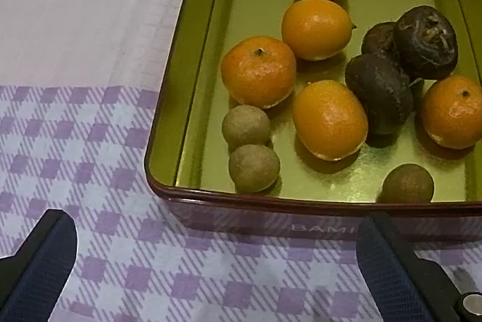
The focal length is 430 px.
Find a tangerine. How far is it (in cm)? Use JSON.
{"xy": [260, 66], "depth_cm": 21.7}
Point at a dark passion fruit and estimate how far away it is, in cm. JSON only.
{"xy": [426, 45], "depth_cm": 19.2}
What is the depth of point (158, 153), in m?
0.192
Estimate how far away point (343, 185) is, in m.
0.206
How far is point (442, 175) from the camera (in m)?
0.197
